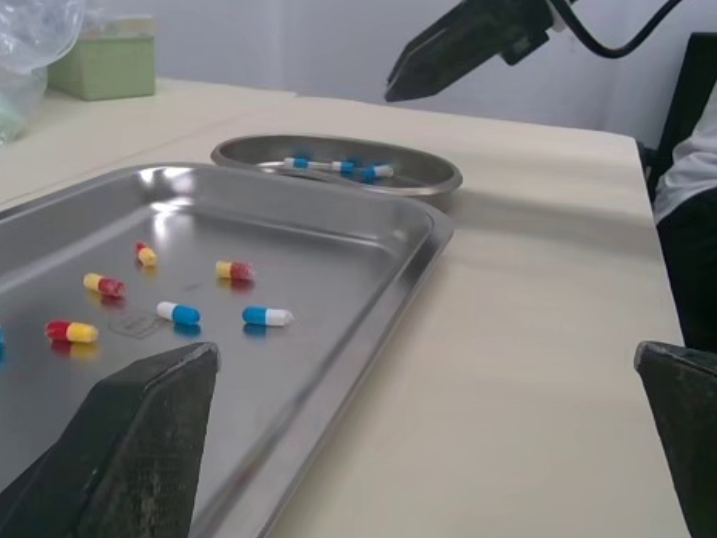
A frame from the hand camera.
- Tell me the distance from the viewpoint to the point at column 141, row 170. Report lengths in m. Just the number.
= 0.382
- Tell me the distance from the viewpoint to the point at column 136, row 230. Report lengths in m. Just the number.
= 0.356
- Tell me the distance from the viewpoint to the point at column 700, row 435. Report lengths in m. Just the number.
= 0.079
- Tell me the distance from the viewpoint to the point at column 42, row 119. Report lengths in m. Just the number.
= 0.575
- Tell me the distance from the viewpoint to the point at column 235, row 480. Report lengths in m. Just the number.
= 0.176
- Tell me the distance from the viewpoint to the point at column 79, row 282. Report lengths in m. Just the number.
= 0.293
